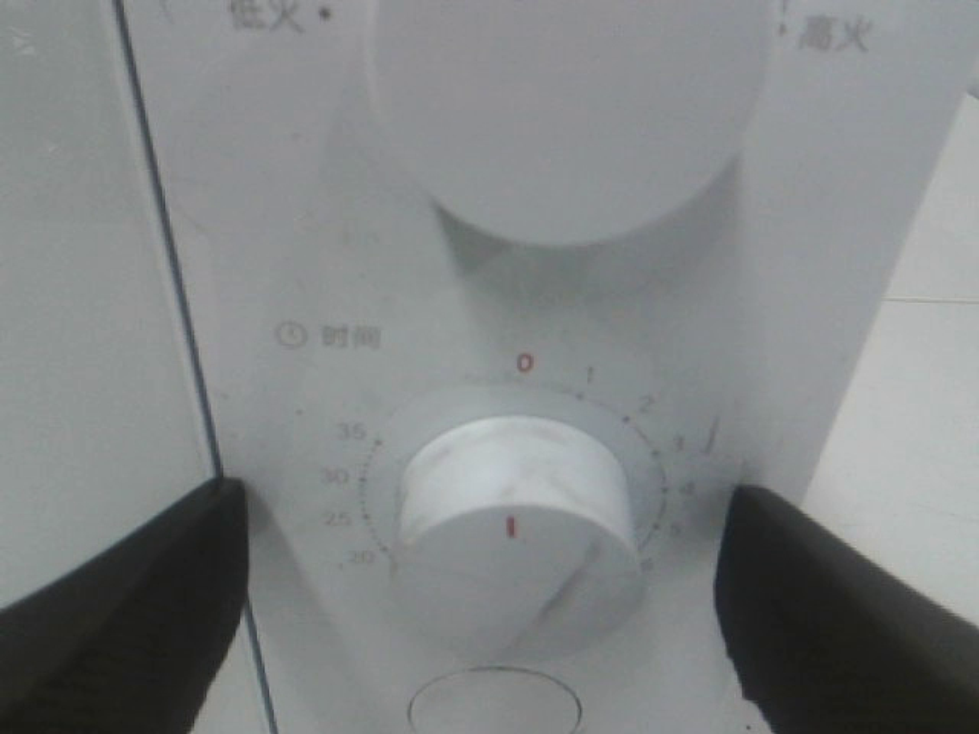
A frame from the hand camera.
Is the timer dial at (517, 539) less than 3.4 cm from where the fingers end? Yes
